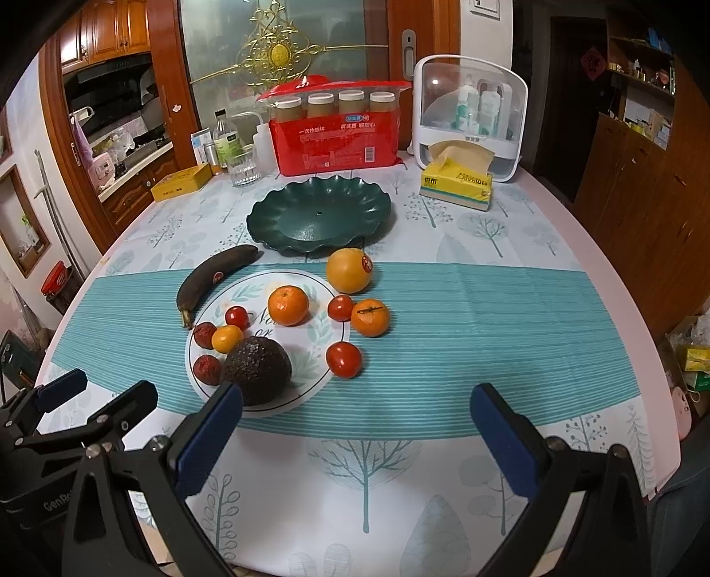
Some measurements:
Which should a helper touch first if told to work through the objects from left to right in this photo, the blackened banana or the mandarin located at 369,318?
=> The blackened banana.
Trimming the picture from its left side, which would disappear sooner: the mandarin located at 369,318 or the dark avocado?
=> The dark avocado.
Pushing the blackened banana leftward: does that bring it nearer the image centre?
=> No.
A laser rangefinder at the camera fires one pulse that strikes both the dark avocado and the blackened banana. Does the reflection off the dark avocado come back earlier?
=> Yes.
